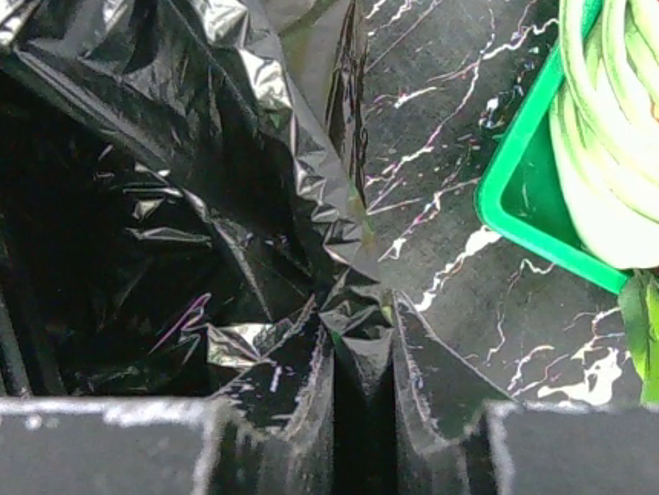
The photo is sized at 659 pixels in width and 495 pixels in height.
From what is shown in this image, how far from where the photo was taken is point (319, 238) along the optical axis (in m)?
0.10

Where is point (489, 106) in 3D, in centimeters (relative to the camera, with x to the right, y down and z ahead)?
(10.0, -8.8, 36.4)

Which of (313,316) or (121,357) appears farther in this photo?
(121,357)

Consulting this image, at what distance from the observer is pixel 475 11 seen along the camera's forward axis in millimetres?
355

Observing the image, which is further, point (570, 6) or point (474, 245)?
point (474, 245)

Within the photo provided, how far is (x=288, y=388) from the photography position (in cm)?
8.7

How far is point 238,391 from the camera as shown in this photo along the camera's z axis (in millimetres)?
87

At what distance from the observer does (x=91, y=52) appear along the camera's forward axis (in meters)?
0.09

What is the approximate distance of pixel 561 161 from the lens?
0.32 meters

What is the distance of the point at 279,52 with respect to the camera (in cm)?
9.2

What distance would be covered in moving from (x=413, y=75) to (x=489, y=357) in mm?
187

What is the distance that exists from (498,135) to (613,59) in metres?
0.10

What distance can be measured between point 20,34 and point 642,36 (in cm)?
28.2

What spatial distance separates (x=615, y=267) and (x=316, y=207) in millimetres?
273

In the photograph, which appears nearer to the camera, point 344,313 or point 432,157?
point 344,313

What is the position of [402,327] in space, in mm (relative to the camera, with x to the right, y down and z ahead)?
(14, 15, 112)

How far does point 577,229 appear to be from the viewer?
325 mm

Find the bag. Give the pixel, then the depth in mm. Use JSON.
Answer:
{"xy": [186, 36], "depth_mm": 98}
